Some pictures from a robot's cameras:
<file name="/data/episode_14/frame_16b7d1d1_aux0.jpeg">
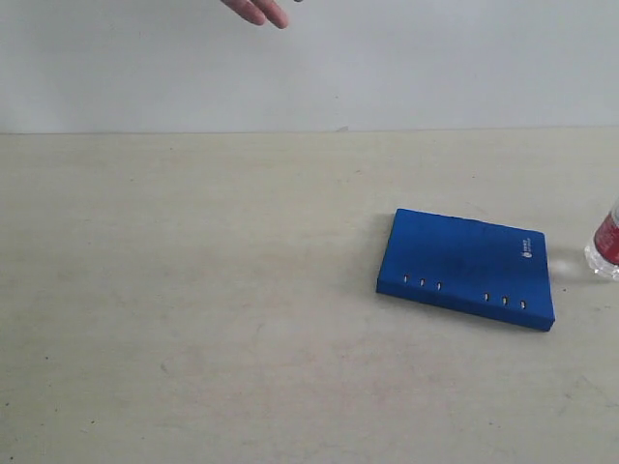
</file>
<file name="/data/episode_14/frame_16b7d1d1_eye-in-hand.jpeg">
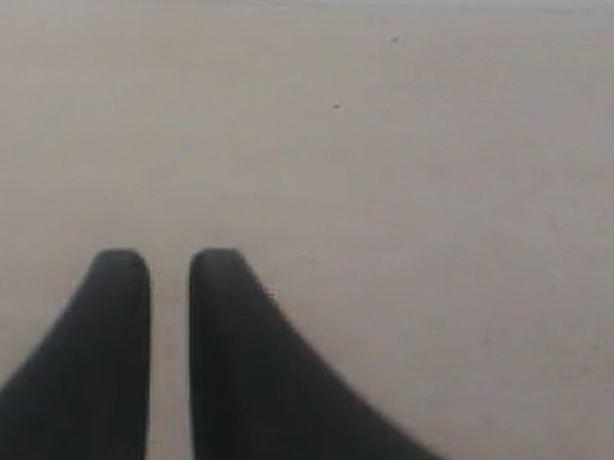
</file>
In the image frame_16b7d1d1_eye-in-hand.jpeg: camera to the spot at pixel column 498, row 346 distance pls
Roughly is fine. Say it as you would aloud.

Sixteen inches.

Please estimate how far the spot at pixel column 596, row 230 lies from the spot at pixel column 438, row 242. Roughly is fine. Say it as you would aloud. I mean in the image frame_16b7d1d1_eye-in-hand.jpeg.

Three inches.

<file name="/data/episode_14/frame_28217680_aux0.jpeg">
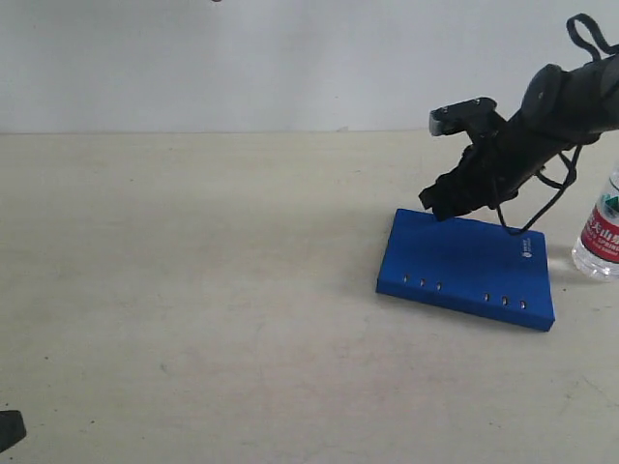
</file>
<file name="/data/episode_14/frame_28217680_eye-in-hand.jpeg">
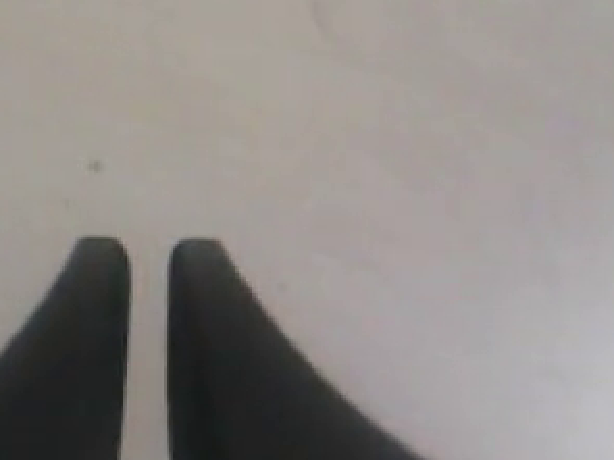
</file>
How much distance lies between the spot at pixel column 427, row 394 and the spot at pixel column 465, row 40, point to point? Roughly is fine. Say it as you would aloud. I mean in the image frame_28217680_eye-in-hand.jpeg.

Four inches.

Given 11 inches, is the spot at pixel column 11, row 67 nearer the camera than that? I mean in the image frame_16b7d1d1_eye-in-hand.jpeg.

No.

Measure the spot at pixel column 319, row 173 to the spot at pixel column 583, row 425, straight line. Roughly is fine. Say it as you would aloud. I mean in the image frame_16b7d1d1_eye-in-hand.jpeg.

Seven inches.

